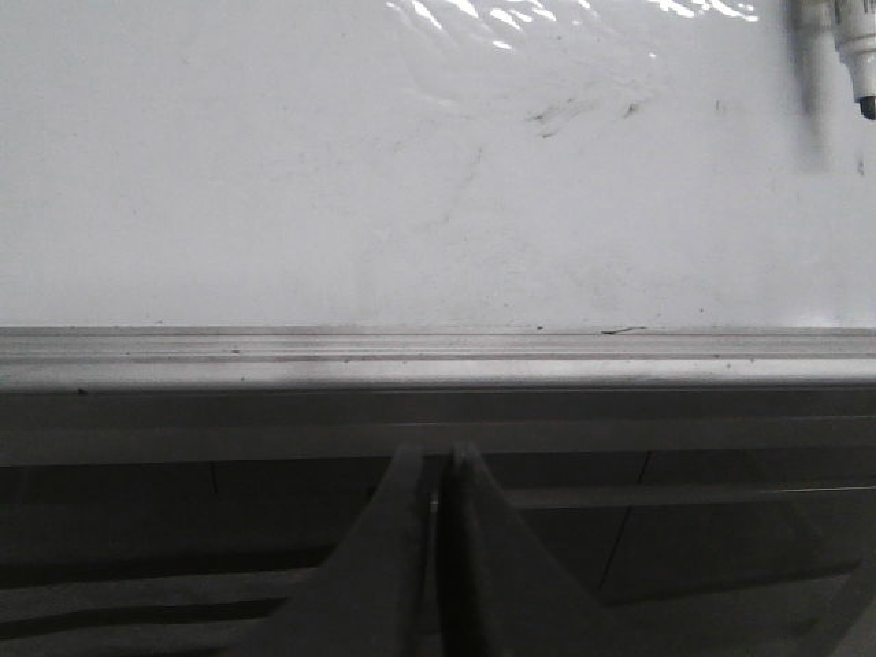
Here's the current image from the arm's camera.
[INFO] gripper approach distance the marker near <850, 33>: 14.6 centimeters
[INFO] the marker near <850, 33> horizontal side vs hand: right
